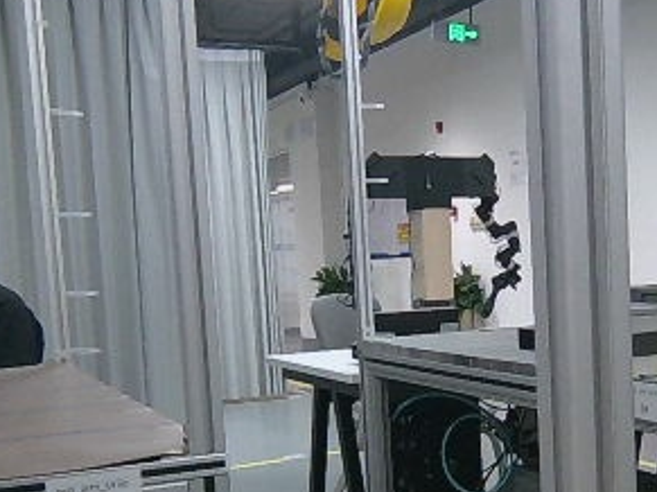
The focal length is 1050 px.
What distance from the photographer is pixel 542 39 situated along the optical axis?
1.476 ft

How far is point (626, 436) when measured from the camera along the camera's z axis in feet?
1.435

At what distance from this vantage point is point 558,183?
0.444 meters

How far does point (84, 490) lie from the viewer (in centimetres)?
97.2

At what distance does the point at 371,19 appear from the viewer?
245.0 cm

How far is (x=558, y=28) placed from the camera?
445 millimetres

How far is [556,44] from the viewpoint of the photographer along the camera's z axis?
17.51 inches
